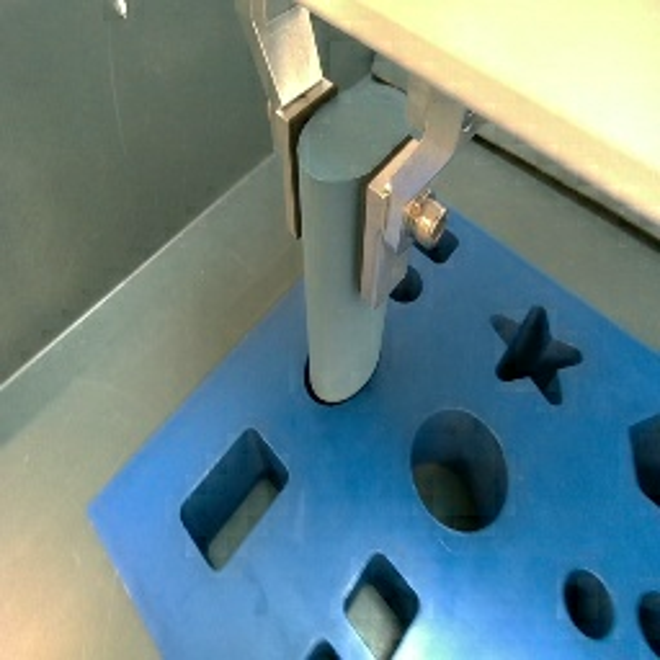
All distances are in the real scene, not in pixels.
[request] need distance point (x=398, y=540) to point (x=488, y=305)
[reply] 10.9 centimeters
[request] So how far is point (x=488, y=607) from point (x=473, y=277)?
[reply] 12.8 centimeters
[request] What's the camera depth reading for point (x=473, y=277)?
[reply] 22.6 centimeters
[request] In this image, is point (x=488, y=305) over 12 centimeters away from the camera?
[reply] yes
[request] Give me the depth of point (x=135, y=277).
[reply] 29.8 centimeters
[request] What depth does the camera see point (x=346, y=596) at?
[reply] 15.9 centimeters
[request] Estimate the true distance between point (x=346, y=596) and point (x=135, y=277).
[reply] 23.1 centimeters
